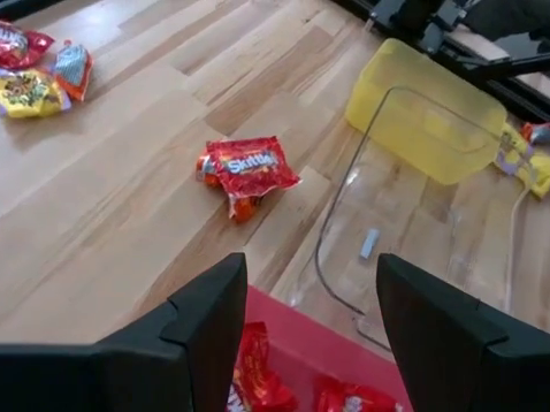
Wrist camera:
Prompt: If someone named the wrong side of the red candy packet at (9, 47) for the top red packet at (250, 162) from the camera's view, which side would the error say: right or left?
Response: left

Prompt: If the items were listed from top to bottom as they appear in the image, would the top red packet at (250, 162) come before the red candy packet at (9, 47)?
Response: no

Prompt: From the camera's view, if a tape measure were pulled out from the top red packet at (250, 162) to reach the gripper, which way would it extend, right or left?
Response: right

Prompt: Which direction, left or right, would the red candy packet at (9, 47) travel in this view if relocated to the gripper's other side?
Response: right

